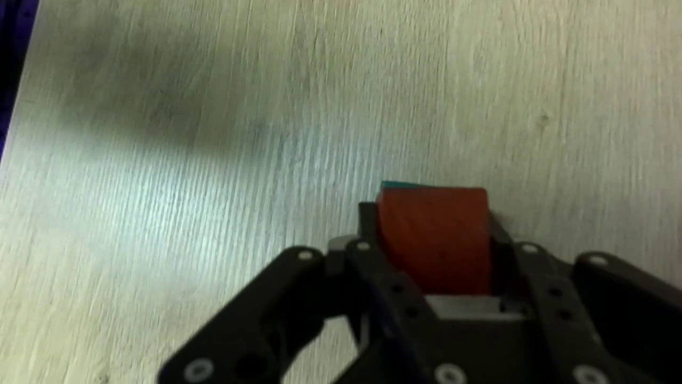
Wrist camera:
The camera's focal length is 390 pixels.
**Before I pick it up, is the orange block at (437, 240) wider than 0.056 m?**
No

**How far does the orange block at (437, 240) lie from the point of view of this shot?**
Approximately 14.5 cm.

